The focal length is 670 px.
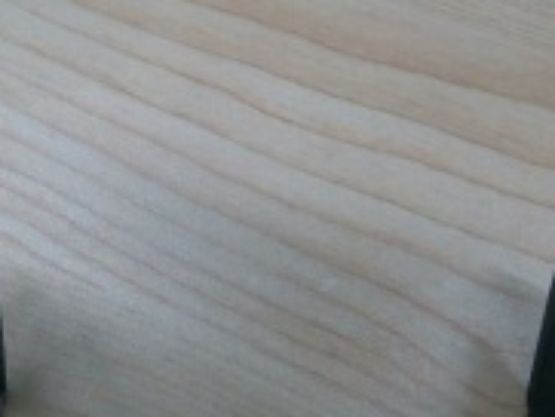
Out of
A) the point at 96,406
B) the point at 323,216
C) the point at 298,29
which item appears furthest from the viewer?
the point at 298,29

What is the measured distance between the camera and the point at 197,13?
0.471ft

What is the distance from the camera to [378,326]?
111 mm

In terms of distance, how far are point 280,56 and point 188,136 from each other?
27 millimetres

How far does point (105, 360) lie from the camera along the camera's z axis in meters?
0.104

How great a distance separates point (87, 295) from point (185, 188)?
2.7cm

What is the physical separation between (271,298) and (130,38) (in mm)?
64

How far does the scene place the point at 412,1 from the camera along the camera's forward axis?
0.492ft

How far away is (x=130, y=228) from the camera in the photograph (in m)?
0.117

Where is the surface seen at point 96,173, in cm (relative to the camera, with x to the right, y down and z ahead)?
(-3.4, -0.7, 12.2)

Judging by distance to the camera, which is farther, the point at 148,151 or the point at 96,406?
the point at 148,151

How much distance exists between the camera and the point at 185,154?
12.5cm

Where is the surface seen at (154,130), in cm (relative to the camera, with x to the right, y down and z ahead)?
(-2.4, -1.5, 12.7)

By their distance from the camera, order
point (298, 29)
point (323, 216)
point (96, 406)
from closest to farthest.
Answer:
point (96, 406)
point (323, 216)
point (298, 29)

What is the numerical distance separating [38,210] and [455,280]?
0.243 feet

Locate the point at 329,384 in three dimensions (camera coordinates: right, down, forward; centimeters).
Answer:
(0.8, 2.8, 10.6)

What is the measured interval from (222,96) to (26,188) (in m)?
0.042

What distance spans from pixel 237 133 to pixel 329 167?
0.019m

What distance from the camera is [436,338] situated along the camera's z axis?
0.111 meters

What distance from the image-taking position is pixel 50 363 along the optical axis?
0.103 meters

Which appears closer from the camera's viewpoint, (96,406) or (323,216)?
(96,406)

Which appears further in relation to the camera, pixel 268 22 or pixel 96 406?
pixel 268 22

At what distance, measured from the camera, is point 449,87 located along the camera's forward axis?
13.8 centimetres
